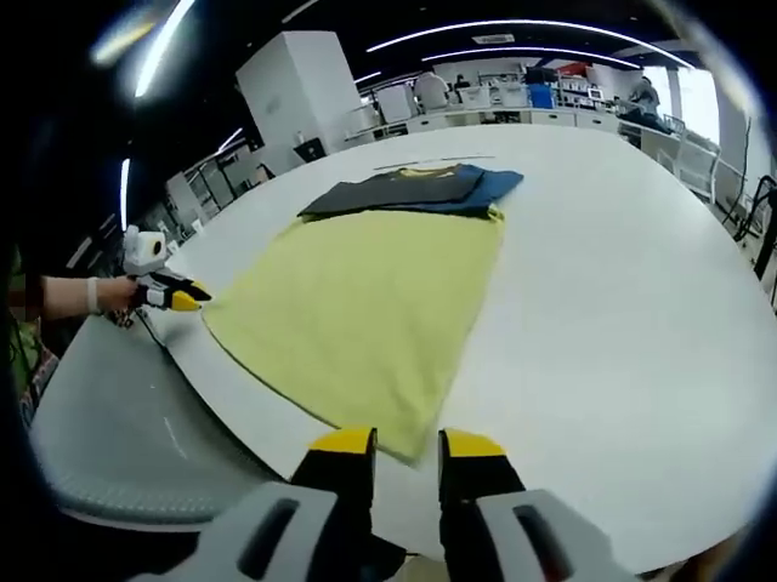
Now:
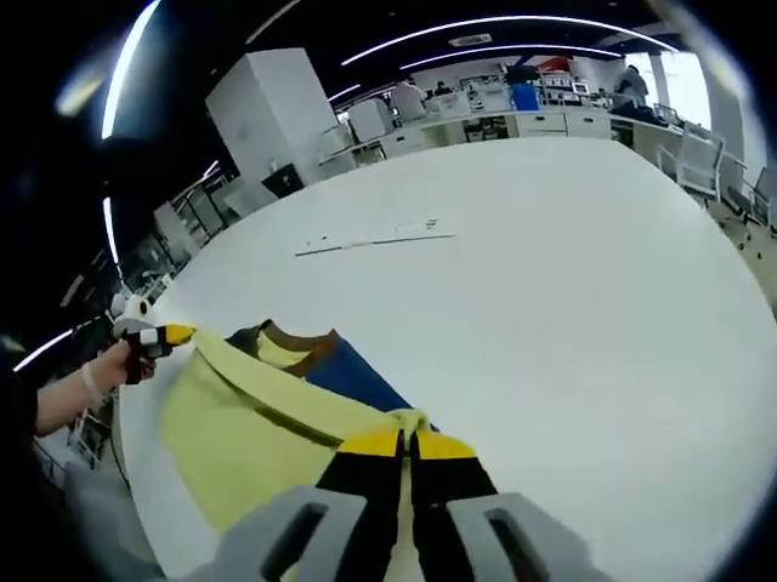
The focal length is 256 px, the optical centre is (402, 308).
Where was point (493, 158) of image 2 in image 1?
[511, 132]
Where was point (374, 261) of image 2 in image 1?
[440, 166]
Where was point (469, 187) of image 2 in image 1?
[495, 142]
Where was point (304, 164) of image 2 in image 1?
[329, 139]
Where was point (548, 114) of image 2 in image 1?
[560, 113]
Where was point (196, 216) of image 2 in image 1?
[208, 188]
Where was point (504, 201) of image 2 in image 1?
[519, 148]
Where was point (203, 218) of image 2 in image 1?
[214, 191]
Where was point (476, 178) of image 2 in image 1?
[500, 139]
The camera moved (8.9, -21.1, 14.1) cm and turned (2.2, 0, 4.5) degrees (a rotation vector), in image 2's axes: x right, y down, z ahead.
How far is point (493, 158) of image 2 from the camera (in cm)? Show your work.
Same point in image 1: (511, 132)
Lens distortion: too large to triangulate
Depth by eye ≈ 49.8 cm
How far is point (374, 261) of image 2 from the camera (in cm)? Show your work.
Same point in image 1: (440, 166)
Lens distortion: too large to triangulate
Depth by eye ≈ 31.7 cm
